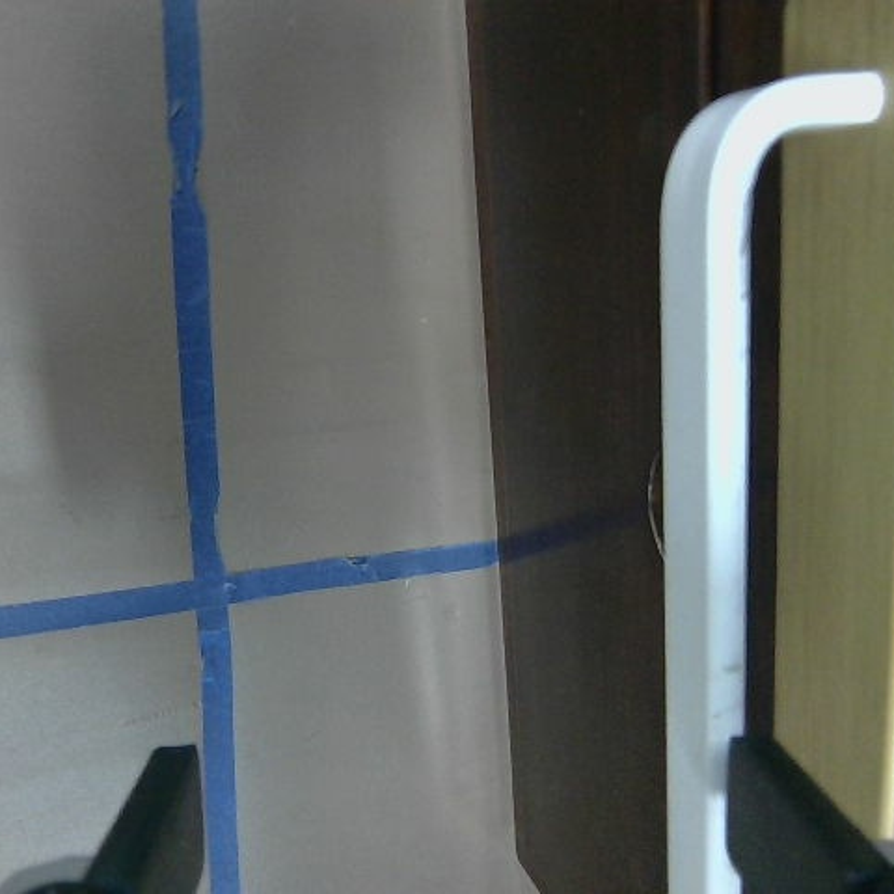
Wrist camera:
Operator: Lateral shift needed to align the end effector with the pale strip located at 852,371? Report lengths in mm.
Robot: For the pale strip located at 852,371: 71 millimeters right.
